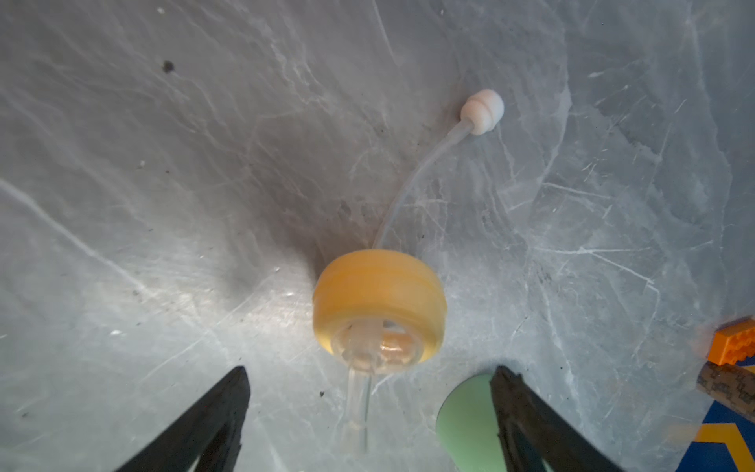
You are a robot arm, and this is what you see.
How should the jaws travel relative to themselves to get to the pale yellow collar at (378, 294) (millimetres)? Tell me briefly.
It's 3mm to the right, 23mm up and 18mm forward.
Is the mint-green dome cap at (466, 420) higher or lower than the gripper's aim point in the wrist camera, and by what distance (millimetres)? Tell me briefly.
Estimate: 90mm down.
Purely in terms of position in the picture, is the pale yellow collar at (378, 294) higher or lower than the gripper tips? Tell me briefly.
The pale yellow collar at (378, 294) is higher in the picture.
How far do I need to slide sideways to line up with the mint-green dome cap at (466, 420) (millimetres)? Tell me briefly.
Close to 62mm to the right.
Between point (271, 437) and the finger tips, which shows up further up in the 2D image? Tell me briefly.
The finger tips are further up in the 2D image.
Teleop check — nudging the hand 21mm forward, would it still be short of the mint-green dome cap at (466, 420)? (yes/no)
yes
